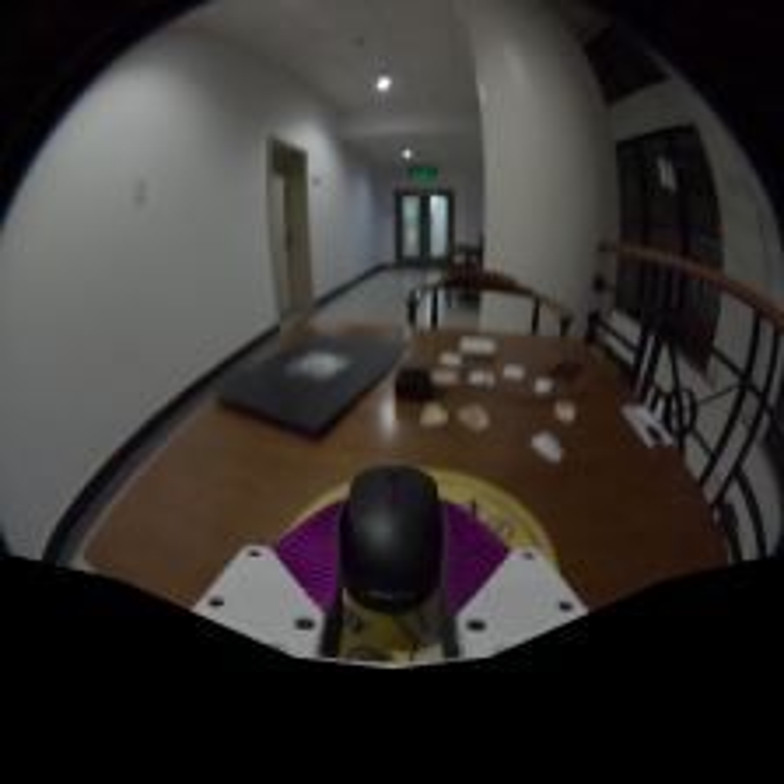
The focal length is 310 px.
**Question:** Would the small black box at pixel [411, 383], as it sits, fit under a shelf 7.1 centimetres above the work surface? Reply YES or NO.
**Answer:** YES

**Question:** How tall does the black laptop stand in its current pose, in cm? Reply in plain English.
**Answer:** I'd say 1.6 centimetres.

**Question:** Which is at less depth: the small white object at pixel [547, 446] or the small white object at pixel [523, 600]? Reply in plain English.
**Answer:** That's the small white object at pixel [523, 600].

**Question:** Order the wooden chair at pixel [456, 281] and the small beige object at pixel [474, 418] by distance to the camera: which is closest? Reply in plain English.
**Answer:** That would be the small beige object.

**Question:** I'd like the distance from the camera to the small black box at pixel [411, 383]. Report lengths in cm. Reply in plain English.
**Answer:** Maybe 40.9 centimetres.

